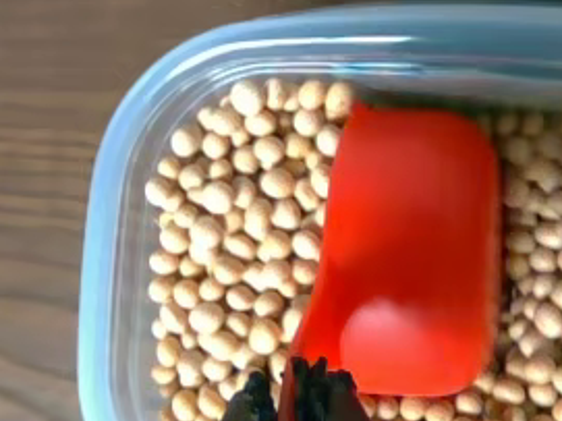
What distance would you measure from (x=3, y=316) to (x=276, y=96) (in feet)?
0.52

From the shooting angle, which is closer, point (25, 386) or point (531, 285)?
point (531, 285)

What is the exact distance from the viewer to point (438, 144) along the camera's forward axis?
12.7 centimetres

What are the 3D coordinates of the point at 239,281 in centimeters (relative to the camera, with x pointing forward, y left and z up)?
(15.1, 0.9, -1.6)

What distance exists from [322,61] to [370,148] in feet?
0.07

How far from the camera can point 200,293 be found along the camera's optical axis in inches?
6.00

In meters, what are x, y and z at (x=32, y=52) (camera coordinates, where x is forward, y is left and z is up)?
(0.237, 0.089, 0.056)

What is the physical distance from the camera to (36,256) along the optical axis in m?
0.24

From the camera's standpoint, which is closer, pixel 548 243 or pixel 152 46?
pixel 548 243

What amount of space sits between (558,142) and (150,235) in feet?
0.29

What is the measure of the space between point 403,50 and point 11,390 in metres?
0.20

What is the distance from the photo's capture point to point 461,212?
124 millimetres

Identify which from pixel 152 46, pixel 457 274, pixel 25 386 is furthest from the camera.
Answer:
pixel 25 386

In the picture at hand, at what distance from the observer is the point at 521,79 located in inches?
4.96

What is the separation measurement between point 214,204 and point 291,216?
0.056 ft

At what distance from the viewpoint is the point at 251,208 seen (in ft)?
0.49

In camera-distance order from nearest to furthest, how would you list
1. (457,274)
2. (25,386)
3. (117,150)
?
(457,274) → (117,150) → (25,386)

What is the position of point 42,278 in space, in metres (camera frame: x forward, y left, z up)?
(0.241, 0.086, -0.024)

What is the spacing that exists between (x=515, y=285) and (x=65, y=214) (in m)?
0.16

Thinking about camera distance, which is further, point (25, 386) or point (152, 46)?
point (25, 386)

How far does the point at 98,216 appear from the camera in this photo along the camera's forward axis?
147 mm

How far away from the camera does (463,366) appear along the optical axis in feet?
0.42

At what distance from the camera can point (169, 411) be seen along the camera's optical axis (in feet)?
0.51
